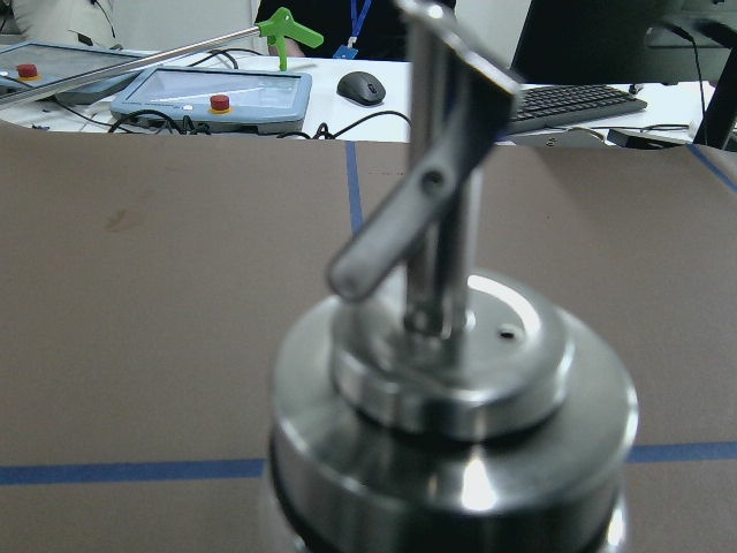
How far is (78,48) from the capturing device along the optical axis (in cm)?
103.8

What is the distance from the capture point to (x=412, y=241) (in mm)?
130

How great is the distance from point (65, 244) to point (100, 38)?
1.20 m

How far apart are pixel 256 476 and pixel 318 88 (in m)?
0.90

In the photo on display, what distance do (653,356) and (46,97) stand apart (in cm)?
89.8

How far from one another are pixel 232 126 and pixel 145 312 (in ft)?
1.74

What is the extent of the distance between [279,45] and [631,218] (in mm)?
817

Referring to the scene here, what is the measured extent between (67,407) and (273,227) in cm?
20.6

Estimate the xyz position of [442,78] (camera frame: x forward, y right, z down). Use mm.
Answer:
(122, 17, -45)

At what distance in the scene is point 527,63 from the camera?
26.09 inches

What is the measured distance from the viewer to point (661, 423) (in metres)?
0.30

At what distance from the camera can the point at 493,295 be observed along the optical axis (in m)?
0.17

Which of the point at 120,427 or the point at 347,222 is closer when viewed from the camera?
the point at 120,427

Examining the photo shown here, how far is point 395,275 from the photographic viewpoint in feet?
0.56

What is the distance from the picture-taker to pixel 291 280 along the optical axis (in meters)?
0.38

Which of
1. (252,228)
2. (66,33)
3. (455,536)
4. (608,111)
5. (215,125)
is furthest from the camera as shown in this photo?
(66,33)

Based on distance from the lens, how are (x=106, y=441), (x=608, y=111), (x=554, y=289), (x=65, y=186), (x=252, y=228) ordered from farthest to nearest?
(x=608, y=111) → (x=65, y=186) → (x=252, y=228) → (x=554, y=289) → (x=106, y=441)

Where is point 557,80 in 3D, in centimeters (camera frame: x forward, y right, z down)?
(69.0, 24.4, -25.2)

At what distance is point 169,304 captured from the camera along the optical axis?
353mm

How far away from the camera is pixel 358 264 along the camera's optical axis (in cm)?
13.0

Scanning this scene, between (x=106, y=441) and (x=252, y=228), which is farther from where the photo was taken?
(x=252, y=228)

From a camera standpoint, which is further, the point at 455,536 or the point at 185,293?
the point at 185,293

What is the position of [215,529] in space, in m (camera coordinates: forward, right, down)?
(0.237, -0.069, 0.113)
